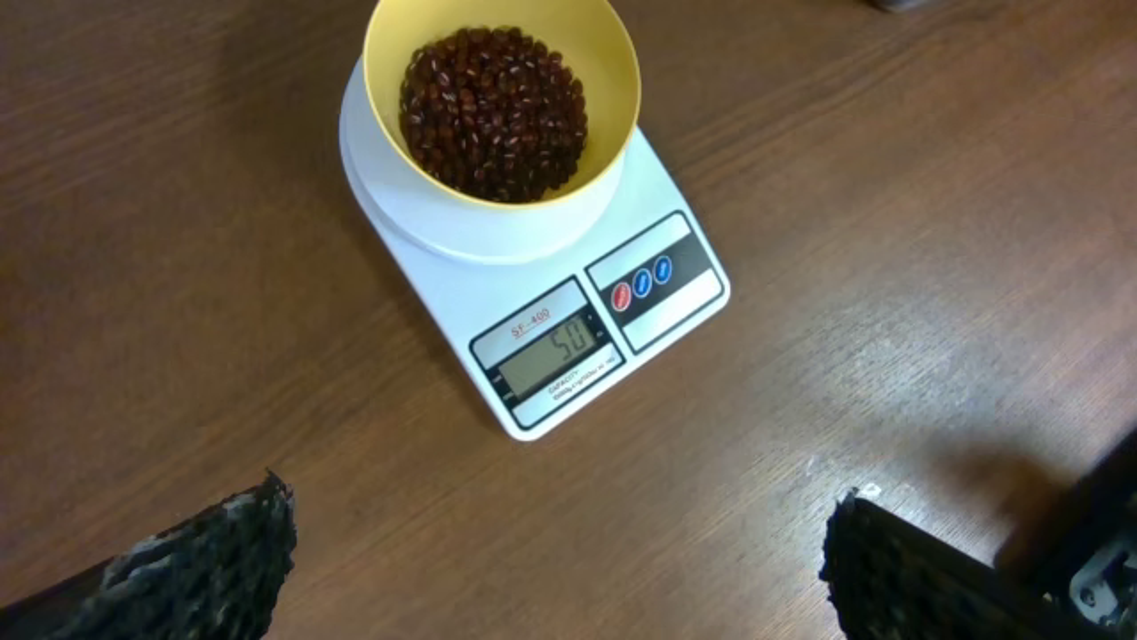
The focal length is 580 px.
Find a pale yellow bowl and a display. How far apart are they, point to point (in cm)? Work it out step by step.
Pale yellow bowl: at (587, 34), depth ~ 27.8 cm
Display: at (565, 344), depth ~ 30.8 cm
Difference in the image plane ~ 15.1 cm
Depth difference = 30.8 - 27.8 = 3.0 cm
Total distance = sqrt(difference in the image plane**2 + depth difference**2) = sqrt(15.1**2 + 3.0**2) = 15.4 cm
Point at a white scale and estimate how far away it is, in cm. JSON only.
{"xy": [562, 287], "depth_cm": 30.7}
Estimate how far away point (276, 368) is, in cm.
29.3
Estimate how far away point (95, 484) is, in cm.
27.0
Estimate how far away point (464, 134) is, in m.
0.28
